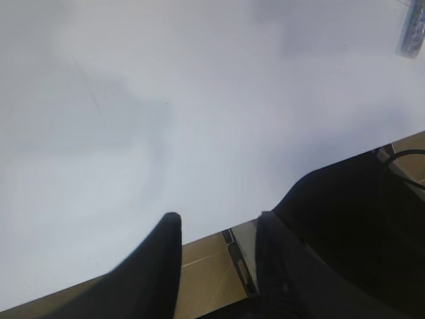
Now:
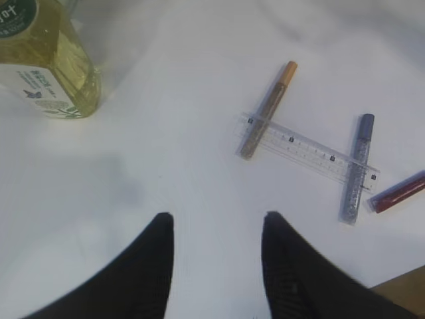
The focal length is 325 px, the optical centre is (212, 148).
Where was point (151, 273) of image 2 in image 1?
on the gripper
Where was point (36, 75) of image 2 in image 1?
out of view
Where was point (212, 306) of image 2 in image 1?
[240, 150]
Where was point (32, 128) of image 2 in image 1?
out of view
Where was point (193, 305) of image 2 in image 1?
[219, 148]
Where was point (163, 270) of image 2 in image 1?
on the gripper
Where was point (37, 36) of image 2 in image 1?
out of view
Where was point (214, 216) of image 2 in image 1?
[242, 51]
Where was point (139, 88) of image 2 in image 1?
out of view
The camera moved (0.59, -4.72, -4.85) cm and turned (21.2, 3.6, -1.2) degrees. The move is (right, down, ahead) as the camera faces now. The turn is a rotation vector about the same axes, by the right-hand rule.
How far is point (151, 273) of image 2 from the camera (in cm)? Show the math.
In image 1: it moves with the camera, so can't triangulate
Depth by eye ≈ 8.5 cm
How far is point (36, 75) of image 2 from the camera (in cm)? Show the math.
In image 1: out of view, so can't triangulate
Depth by eye ≈ 24.2 cm
